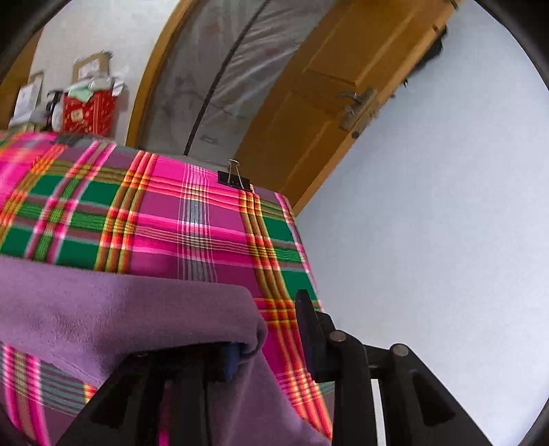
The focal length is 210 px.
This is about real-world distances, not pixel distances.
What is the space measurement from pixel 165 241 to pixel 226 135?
5.122 ft

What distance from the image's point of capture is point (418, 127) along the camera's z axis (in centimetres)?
56.4

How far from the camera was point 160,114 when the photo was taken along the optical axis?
1128 millimetres

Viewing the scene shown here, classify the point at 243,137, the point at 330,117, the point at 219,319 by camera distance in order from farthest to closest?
the point at 243,137
the point at 330,117
the point at 219,319

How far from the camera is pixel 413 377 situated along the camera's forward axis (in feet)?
0.163

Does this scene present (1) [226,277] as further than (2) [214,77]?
No

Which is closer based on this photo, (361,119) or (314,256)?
(361,119)

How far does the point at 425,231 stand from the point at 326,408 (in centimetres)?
65.0

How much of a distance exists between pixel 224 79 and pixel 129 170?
1370mm

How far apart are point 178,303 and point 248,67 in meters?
1.563

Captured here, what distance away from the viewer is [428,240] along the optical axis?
54.8 cm

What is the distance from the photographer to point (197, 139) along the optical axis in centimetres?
141.1

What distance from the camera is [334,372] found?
0.062 metres

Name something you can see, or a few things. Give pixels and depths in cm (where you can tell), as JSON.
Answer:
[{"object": "garment", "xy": [103, 308]}, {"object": "white wall", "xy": [429, 240], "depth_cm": 54.5}, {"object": "wooden door", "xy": [326, 103], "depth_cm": 67.2}]

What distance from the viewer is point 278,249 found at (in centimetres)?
23.3

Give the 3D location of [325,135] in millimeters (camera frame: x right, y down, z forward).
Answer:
(184, -371, 655)

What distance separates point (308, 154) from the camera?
28.79 inches

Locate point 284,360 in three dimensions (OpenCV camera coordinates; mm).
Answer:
(9, 94, 147)
